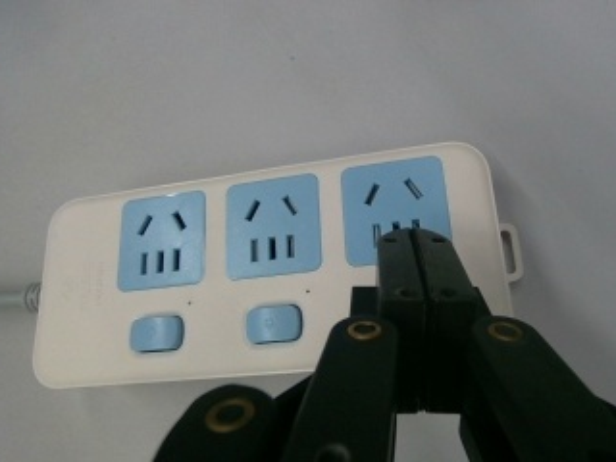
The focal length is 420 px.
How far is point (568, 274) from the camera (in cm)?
14.9
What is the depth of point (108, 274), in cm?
15.0
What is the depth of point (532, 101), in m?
0.167
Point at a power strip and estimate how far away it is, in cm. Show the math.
Position in the image: (205, 270)
Endpoints: (250, 174), (280, 372)
Size in pixels = √((280 - 250)² + (372 - 174)²) = 200 px
Physical size ≈ 6.8 cm
Distance = focal length × physical size / size in pixels = 420 × 6.8 / 200 = 14.3 cm
